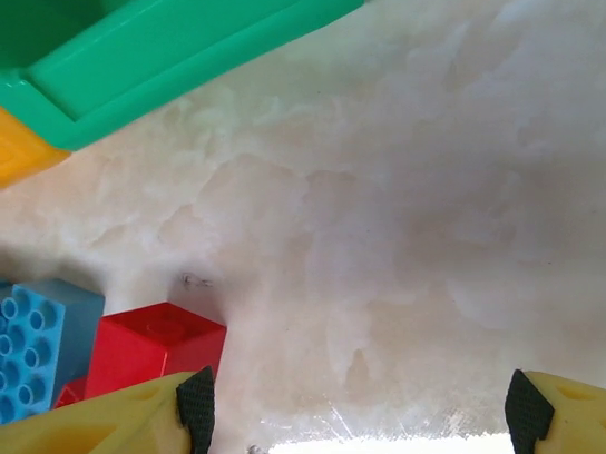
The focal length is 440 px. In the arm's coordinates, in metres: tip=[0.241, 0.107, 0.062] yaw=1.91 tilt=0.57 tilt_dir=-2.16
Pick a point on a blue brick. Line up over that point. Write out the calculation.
Blue brick: at (39, 335)
Where the gripper would land: (418, 334)
Offset right in the image ≈ -0.154 m
Offset up in the image ≈ -0.008 m
Image right, in the arm's axes = (cos(yaw), sin(yaw)) = (cos(1.91), sin(1.91)) = (-0.333, 0.943)
Image up, in the arm's axes = (-sin(yaw), cos(yaw)) = (-0.943, -0.333)
Move = offset right · image right + offset up · image up = -0.154 · (-0.333, 0.943) + (-0.008) · (-0.943, -0.333) = (0.059, -0.143) m
Goal = tip + move = (0.241, 0.107) + (0.059, -0.143) = (0.300, -0.036) m
Length of the move = √(0.059² + (-0.143)²) = 0.155 m
Lined up already (within 0.02 m)? 0.155 ≥ 0.02, so no
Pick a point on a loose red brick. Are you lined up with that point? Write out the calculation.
Loose red brick: at (150, 346)
Where the gripper would land: (418, 334)
Offset right in the image ≈ -0.082 m
Offset up in the image ≈ -0.004 m
Image right, in the arm's axes = (cos(yaw), sin(yaw)) = (cos(1.91), sin(1.91)) = (-0.333, 0.943)
Image up, in the arm's axes = (-sin(yaw), cos(yaw)) = (-0.943, -0.333)
Move = offset right · image right + offset up · image up = -0.082 · (-0.333, 0.943) + (-0.004) · (-0.943, -0.333) = (0.031, -0.076) m
Goal = tip + move = (0.241, 0.107) + (0.031, -0.076) = (0.272, 0.031) m
Length of the move = √(0.031² + (-0.076)²) = 0.082 m
Lined up (within 0.02 m)? 0.082 ≥ 0.02, so no
